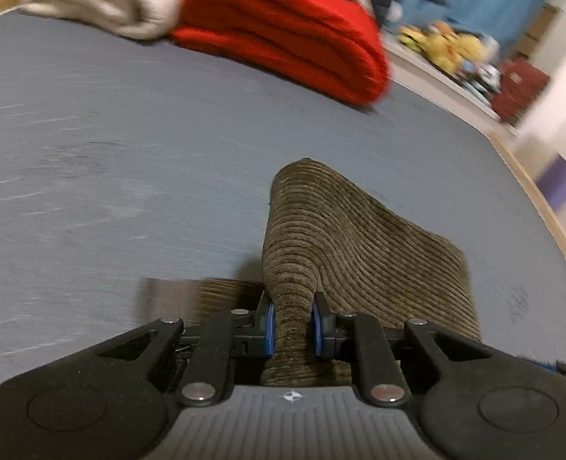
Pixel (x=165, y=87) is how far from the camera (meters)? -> 0.509 meters
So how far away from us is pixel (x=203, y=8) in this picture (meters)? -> 0.603 meters
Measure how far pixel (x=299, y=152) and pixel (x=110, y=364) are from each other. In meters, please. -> 0.487 meters
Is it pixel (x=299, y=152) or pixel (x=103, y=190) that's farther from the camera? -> pixel (x=299, y=152)
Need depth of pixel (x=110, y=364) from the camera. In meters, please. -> 0.067 meters
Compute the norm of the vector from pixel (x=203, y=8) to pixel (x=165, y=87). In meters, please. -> 0.275 meters
